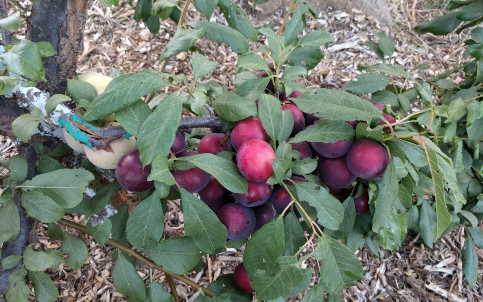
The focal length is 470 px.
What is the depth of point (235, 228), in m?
0.526
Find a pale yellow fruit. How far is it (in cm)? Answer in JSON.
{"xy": [110, 156], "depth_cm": 54.3}
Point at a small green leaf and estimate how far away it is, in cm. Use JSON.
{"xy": [159, 130], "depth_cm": 47.5}
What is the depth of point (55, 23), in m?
0.577
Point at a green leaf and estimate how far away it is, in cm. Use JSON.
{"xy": [337, 105], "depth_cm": 47.9}
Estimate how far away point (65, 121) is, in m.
0.521
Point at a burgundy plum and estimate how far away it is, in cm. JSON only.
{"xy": [332, 148], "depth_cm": 50.2}
